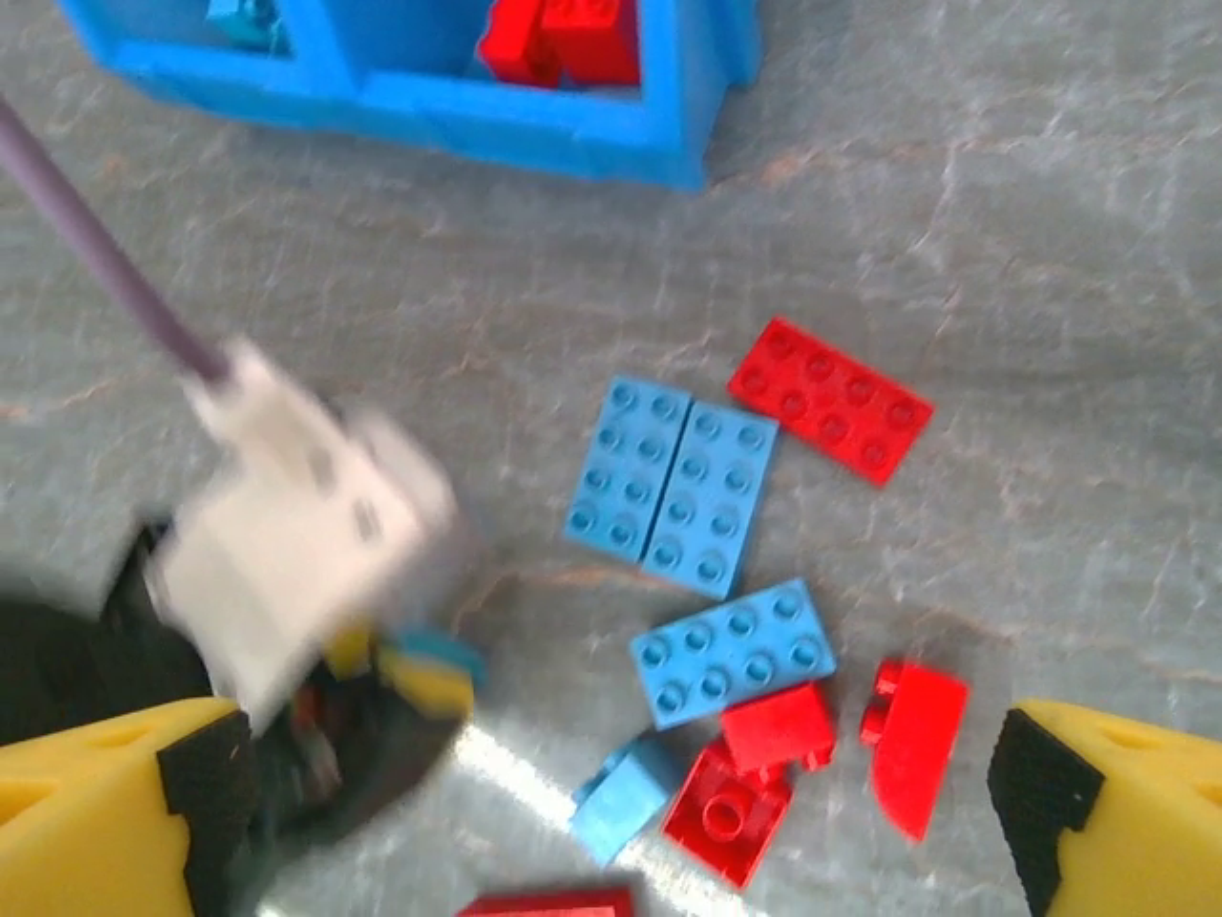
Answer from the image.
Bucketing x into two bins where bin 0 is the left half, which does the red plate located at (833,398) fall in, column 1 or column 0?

column 1

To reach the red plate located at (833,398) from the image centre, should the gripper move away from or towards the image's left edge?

away from

